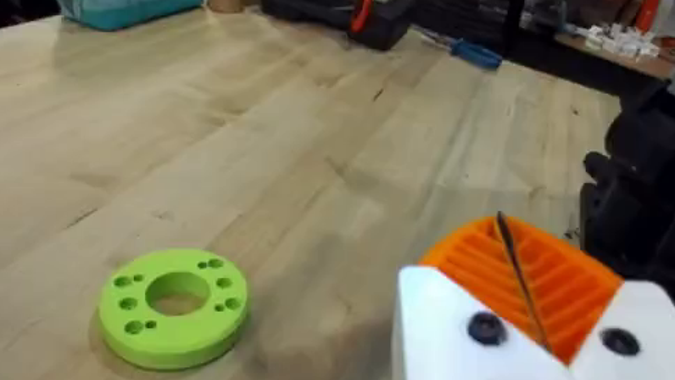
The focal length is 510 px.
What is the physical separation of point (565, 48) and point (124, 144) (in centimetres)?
145.0

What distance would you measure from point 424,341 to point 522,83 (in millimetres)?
820

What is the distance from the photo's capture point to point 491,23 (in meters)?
1.539

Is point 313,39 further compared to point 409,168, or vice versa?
point 313,39

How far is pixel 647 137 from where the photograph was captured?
406mm

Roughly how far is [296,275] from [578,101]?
0.651 meters

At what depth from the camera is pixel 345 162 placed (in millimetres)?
532

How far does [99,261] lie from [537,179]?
0.454m

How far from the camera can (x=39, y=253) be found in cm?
36.3

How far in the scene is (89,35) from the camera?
2.212ft

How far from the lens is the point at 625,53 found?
152.3 centimetres

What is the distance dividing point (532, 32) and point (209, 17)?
112.0 centimetres

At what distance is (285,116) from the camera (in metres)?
0.589

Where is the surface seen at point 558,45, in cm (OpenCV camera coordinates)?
(69.1, -45.0, 155.2)

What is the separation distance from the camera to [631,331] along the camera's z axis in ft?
0.361

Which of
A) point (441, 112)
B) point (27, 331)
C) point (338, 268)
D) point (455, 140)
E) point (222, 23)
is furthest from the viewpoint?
point (222, 23)

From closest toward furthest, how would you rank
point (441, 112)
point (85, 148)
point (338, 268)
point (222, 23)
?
point (338, 268)
point (85, 148)
point (441, 112)
point (222, 23)

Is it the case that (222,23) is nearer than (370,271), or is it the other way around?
(370,271)

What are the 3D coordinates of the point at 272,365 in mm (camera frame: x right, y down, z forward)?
(-40, 110, 318)

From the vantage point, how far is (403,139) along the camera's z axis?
1.970 ft

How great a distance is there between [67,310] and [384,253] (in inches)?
9.01

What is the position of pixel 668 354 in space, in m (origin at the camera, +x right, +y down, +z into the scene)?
(0.072, 0.035, 0.104)

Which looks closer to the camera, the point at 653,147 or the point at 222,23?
the point at 653,147
